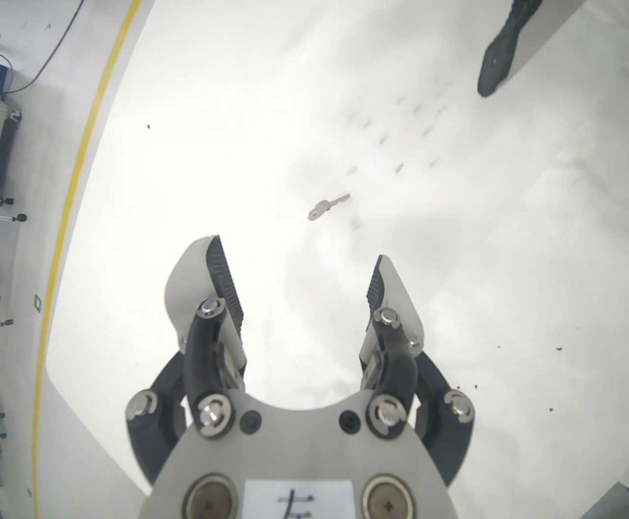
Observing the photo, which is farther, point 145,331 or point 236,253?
point 145,331

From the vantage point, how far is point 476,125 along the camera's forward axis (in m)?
0.157

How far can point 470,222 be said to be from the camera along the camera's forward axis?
0.532 ft

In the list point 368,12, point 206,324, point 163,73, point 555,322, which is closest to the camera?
point 206,324

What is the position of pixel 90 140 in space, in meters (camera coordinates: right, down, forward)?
(-1.379, -0.763, 1.403)

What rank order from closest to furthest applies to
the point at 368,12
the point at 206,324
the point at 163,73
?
1. the point at 206,324
2. the point at 368,12
3. the point at 163,73

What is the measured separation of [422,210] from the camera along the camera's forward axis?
0.171 m

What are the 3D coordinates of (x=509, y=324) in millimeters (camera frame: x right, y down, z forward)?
(143, 45, 158)

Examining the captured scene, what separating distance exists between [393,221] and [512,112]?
108 millimetres

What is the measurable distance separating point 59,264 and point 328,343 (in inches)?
89.90

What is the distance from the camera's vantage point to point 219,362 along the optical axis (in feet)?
0.243

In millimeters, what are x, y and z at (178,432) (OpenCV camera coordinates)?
(-39, 53, 69)

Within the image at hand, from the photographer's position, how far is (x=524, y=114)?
14.7 centimetres

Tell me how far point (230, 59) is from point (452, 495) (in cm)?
42.8

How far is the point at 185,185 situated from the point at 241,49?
0.138 metres

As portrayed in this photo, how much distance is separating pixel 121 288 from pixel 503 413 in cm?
39.1

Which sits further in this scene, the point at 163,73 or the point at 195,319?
the point at 163,73

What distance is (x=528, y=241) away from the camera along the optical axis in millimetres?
152

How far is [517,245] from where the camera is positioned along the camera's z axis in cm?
15.4

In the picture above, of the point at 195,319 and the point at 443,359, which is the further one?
the point at 443,359

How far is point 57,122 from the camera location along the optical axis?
1.536 metres

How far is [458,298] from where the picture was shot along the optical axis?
0.167m

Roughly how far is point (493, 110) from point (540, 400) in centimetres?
20.8
